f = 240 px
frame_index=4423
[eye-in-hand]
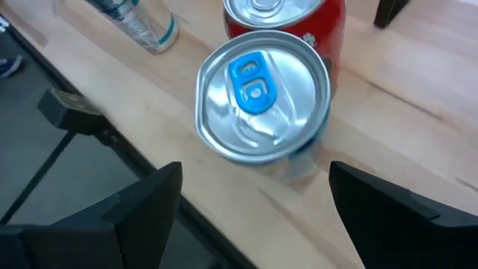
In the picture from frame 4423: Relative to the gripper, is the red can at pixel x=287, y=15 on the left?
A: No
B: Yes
A
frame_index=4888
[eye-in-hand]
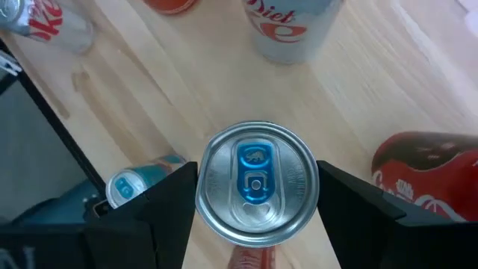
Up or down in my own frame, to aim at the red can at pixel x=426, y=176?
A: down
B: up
A
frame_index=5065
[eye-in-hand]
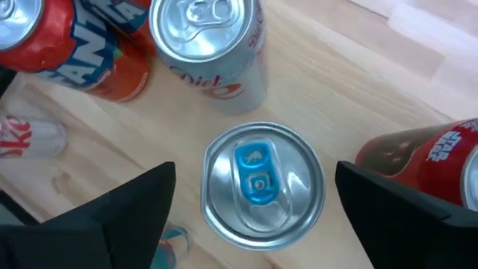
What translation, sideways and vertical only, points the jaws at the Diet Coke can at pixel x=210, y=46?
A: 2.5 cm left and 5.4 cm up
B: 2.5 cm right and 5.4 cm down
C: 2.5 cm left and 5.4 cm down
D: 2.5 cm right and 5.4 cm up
A
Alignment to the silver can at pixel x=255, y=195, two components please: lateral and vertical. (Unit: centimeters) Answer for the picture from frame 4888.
0.4 cm left and 0.4 cm down.
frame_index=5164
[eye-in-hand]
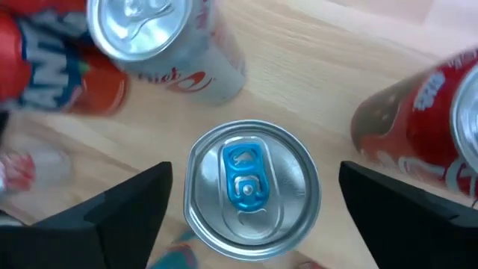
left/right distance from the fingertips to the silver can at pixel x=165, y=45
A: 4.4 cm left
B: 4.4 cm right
A
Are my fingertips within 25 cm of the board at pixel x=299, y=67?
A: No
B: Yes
B
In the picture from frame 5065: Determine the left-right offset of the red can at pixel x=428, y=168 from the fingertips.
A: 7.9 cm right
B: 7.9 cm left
A
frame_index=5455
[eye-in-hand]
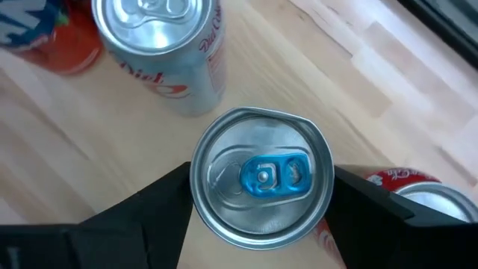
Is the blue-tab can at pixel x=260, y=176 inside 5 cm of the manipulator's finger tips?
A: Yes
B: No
A
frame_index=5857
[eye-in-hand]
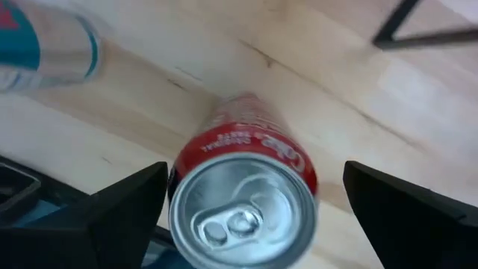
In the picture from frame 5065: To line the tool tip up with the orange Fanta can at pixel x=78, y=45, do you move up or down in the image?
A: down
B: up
B
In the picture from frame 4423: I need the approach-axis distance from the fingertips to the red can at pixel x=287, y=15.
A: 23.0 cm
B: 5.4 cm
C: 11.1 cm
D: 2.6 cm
D
